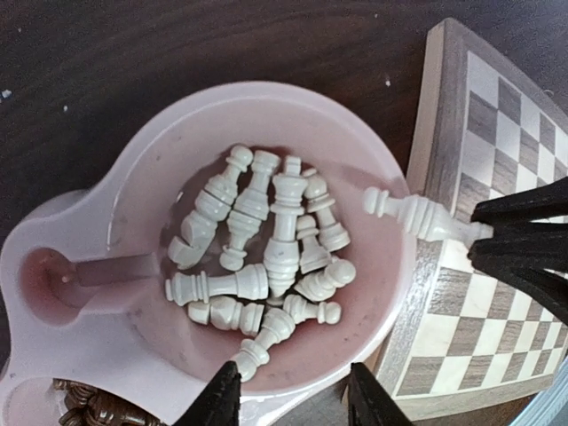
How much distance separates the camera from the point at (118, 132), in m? It's about 0.140 m away.
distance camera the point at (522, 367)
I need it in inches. Maybe 7.9 in.
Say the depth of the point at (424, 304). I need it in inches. Somewhere near 6.4 in.
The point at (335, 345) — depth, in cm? Maybe 13.3 cm.
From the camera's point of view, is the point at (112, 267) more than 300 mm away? No.
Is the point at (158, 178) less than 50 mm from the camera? No.
